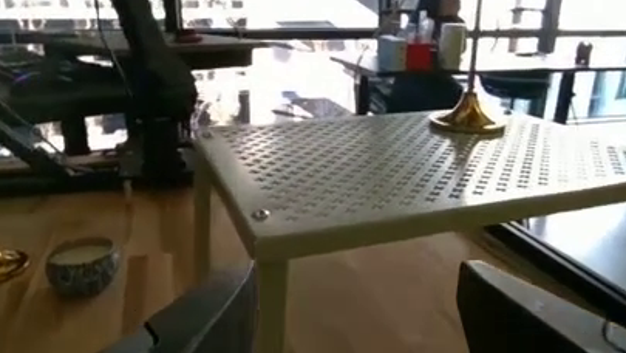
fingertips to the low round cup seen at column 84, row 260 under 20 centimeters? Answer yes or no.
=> No
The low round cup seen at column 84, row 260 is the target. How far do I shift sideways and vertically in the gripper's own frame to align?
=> Left: 22.2 centimeters; down: 15.7 centimeters
